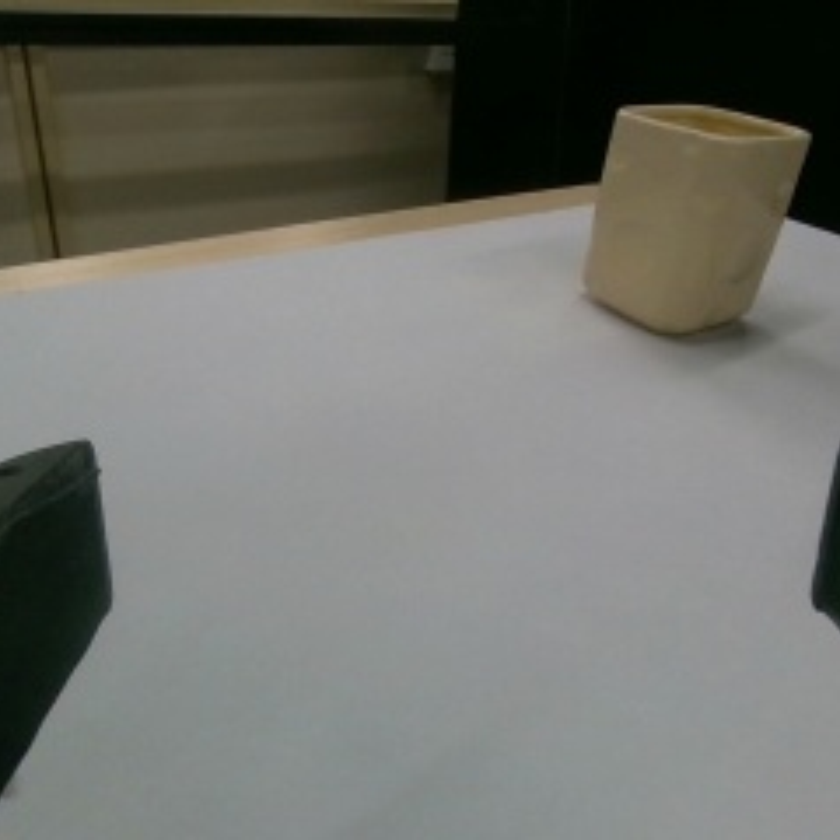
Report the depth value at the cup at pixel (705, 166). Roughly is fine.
Around 37 cm.
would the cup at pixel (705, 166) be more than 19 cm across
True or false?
False.
